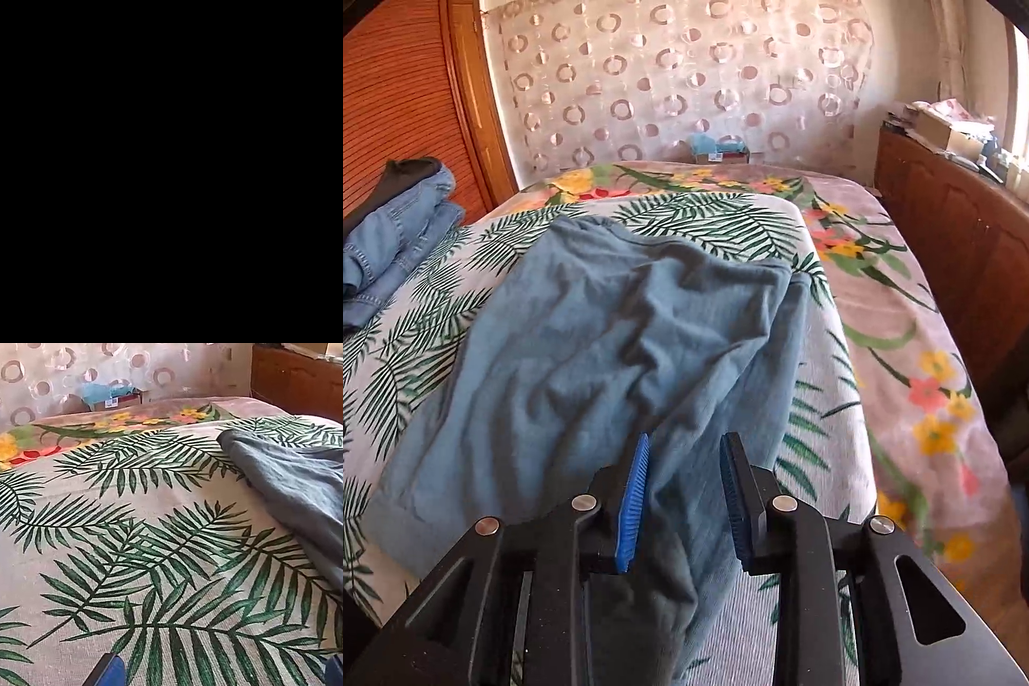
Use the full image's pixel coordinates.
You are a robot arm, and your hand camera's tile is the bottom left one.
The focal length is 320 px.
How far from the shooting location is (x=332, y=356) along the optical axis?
1440 millimetres

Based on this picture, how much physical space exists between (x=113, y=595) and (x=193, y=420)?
3.628 ft

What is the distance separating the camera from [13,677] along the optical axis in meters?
0.144

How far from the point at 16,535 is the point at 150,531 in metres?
0.116

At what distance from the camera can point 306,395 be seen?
1.643 m

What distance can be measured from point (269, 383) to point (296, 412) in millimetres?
330

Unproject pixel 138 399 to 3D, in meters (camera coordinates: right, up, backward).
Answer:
(-0.212, 0.682, -1.814)

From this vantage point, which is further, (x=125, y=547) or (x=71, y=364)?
(x=71, y=364)

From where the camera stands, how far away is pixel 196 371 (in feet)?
6.427

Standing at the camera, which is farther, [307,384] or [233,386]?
[233,386]

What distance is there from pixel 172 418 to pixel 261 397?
3.624 feet

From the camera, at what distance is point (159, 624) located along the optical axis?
0.168 m

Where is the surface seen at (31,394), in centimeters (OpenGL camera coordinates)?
(-87.2, 76.9, -175.3)

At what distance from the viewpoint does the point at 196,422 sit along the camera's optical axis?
118.7 cm

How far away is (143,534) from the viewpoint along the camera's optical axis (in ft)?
0.770

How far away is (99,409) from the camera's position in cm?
176.6

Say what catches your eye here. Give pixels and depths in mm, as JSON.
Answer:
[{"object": "leafy bed cover", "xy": [155, 603], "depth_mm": 181}]

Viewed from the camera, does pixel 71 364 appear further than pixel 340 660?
Yes
